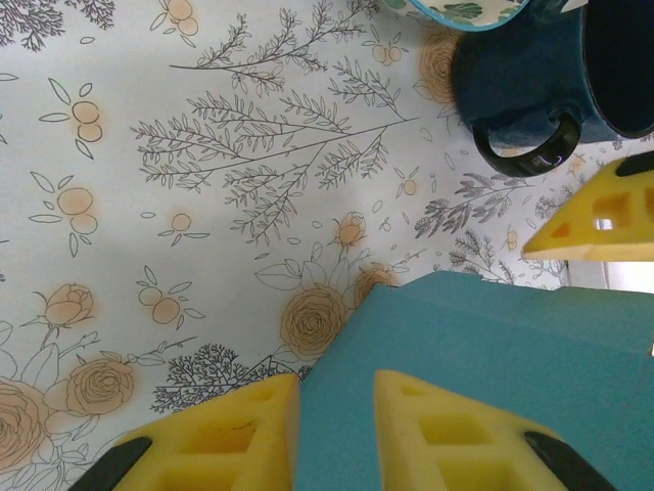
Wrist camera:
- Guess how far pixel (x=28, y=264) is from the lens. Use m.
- Approx. 0.161 m.
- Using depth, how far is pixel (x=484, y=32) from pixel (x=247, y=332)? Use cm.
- Approx. 21.0 cm.
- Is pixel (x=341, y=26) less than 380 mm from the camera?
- Yes.
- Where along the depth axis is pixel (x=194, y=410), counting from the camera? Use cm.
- Approx. 7.3 cm.
